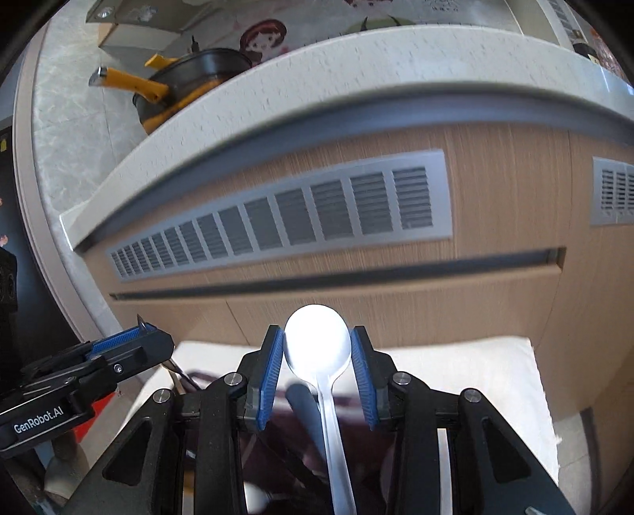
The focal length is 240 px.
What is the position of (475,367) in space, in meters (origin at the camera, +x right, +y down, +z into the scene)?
(0.168, 0.105, 0.202)

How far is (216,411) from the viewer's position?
60mm

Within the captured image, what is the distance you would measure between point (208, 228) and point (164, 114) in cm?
34.6

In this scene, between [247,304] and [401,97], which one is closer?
[401,97]

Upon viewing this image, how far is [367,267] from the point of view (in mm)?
234

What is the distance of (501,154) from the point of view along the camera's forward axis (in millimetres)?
145

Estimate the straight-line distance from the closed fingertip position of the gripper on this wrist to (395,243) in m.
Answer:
0.126

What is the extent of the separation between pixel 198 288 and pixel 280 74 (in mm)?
301

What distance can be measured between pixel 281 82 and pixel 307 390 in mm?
212

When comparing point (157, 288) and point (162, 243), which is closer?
point (162, 243)

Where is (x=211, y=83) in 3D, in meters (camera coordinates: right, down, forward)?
(-0.210, -0.370, 0.351)

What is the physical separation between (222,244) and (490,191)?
0.283 meters

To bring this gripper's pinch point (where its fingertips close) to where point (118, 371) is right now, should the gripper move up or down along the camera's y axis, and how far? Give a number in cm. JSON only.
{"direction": "down", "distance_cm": 2.2}

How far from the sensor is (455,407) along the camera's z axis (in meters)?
0.061

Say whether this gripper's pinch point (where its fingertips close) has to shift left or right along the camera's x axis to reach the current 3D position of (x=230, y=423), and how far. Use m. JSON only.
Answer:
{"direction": "left", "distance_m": 0.025}

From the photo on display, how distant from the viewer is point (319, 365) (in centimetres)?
11.3

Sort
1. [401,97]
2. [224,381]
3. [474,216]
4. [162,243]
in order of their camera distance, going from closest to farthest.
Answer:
[224,381] < [401,97] < [474,216] < [162,243]

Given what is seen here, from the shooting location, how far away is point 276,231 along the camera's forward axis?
24.1 centimetres

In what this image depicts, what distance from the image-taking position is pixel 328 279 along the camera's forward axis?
0.861ft

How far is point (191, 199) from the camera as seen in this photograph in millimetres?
250

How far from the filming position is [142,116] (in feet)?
1.212

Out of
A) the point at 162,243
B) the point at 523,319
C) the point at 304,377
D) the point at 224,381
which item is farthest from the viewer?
the point at 162,243

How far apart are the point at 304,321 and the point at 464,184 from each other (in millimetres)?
171

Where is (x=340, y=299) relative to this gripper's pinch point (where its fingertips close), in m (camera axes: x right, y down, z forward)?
(0.026, -0.003, 0.133)

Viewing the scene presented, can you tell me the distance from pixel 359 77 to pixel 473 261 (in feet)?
0.631

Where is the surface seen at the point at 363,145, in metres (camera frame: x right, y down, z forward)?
(0.039, -0.101, 0.180)

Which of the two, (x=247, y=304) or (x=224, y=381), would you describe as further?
(x=247, y=304)
